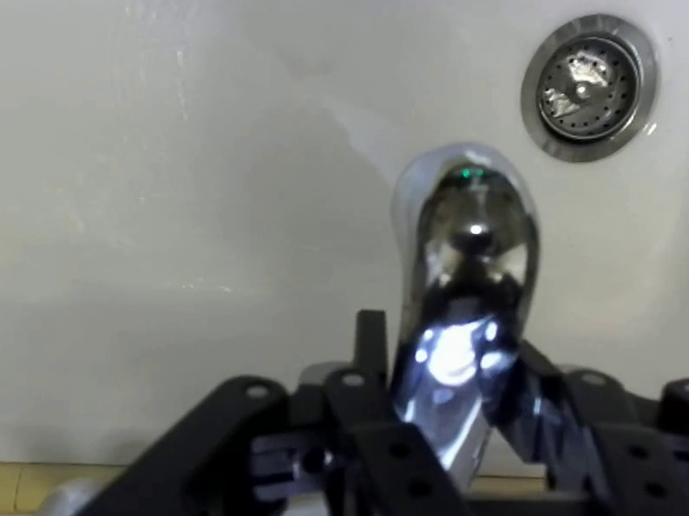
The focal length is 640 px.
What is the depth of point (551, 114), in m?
0.504
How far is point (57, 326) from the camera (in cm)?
46.5
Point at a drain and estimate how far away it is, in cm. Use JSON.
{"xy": [588, 88], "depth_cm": 50.0}
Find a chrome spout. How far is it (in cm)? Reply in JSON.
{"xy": [462, 205], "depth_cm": 13.8}
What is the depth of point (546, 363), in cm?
13.0
